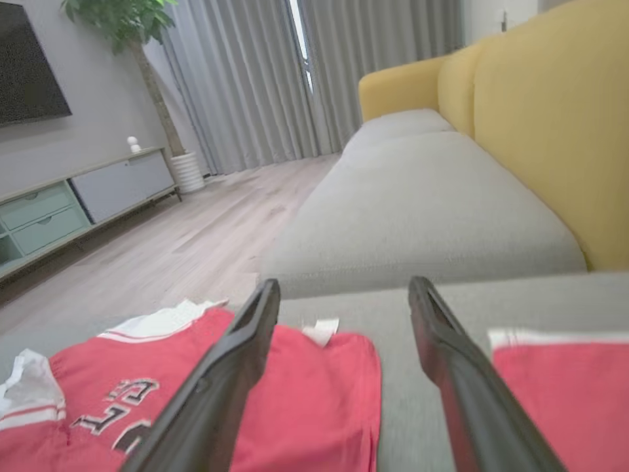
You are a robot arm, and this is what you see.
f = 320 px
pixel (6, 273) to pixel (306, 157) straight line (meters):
2.73
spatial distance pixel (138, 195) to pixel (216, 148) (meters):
1.53
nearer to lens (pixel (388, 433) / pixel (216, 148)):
pixel (388, 433)
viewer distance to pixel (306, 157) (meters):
3.73
